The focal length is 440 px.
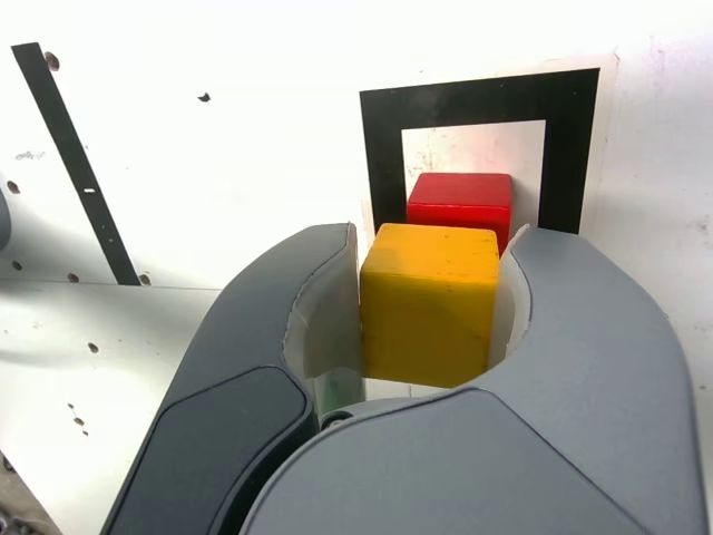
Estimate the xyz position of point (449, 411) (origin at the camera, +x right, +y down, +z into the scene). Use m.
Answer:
(0.013, 0.020, 0.060)

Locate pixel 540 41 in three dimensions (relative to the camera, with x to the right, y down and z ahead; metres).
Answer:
(0.074, -0.089, 0.169)

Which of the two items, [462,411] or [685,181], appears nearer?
[462,411]

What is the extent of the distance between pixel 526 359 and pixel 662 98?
15.9cm

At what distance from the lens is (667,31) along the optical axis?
158 millimetres

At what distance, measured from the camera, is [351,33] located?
0.610 feet

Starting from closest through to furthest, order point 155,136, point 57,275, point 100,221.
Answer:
1. point 155,136
2. point 100,221
3. point 57,275

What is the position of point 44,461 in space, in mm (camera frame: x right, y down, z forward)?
(-342, 215, 477)

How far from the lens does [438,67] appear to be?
0.18m

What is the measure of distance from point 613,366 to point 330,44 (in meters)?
0.18

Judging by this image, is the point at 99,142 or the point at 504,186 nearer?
the point at 504,186

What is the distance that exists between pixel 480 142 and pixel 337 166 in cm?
6.9

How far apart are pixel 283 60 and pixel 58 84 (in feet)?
0.44

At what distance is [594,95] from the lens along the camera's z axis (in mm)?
173

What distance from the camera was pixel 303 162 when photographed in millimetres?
221

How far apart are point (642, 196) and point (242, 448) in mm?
196

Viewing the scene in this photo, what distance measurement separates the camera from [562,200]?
196mm

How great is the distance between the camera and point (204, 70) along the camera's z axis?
21.1 centimetres

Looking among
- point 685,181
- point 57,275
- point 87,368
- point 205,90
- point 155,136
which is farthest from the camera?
point 87,368

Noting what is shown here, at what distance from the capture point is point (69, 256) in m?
0.30

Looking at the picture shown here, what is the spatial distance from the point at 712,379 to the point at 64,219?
0.39 metres

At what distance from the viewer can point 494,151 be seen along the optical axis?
7.62 inches

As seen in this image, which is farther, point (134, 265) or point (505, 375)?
point (134, 265)
